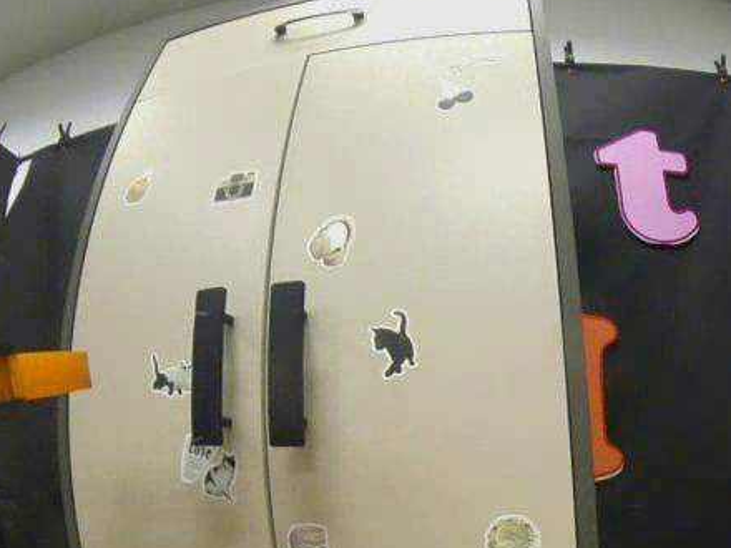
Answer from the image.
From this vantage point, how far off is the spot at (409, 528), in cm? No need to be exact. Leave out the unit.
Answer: 37
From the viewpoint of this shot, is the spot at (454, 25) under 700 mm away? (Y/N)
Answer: Y.
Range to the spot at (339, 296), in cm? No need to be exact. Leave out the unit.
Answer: 45
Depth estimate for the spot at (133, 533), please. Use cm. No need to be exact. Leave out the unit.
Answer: 44
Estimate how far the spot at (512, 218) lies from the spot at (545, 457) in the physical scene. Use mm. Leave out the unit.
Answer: 226
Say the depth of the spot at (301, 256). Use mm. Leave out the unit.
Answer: 474
